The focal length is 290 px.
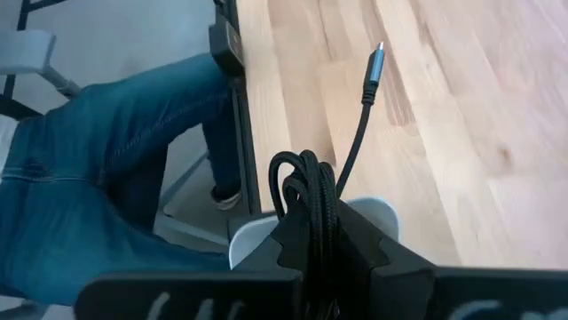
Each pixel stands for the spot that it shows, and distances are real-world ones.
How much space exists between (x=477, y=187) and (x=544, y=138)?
3.22 inches

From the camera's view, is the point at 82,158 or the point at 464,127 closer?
the point at 464,127

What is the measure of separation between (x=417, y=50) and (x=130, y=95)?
59.4 cm

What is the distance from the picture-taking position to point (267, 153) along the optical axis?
339 millimetres

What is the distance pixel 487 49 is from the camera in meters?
0.32

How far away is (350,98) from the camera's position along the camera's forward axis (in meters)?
0.34

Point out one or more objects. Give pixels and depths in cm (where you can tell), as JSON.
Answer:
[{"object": "white container", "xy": [377, 213], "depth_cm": 23.1}, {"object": "black USB-C cable", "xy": [306, 181]}]

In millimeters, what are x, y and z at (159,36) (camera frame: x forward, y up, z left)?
(1652, 724, 732)

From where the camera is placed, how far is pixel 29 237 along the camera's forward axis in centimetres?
52.9

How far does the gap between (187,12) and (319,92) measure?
164.1 centimetres

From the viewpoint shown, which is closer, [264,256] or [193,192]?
[264,256]

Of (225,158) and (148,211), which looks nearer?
(148,211)

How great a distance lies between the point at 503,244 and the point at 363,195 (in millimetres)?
132

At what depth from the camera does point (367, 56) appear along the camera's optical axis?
348 millimetres

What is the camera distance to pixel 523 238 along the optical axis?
260mm

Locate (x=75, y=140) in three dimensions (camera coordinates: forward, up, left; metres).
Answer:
(0.604, 0.045, 0.446)

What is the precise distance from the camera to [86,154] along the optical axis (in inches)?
23.75

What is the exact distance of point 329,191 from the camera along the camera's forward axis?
0.10 metres
